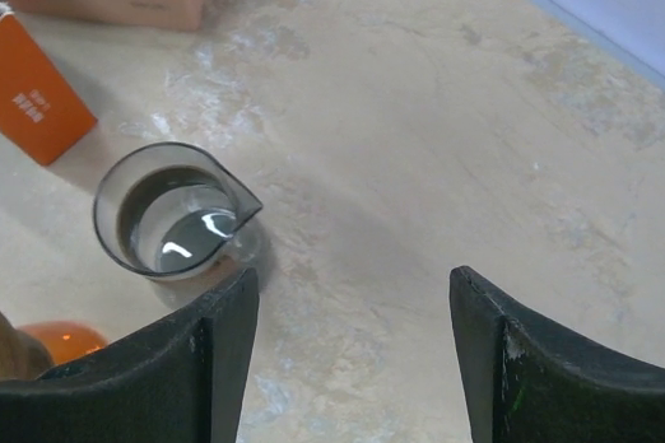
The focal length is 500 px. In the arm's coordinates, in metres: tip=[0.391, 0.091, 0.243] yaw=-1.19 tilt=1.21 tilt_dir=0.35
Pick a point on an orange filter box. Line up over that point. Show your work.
Orange filter box: at (10, 85)
Going straight down, the gripper lands at: (327, 342)
Error right in the image ≈ -0.203 m
Error up in the image ≈ 0.145 m
Image right, in the arm's axes = (cos(yaw), sin(yaw)) = (cos(-1.19), sin(-1.19)) = (0.372, -0.928)
Image up, in the arm's axes = (-sin(yaw), cos(yaw)) = (0.928, 0.372)
Move = error right × image right + error up × image up = -0.203 × (0.372, -0.928) + 0.145 × (0.928, 0.372) = (0.059, 0.242) m
New position = tip + move = (0.391, 0.091) + (0.059, 0.242) = (0.450, 0.333) m
Length of the move = √(0.059² + 0.242²) = 0.249 m
Lined up before the move (within 0.02 m)? 0.249 ≥ 0.02, so no
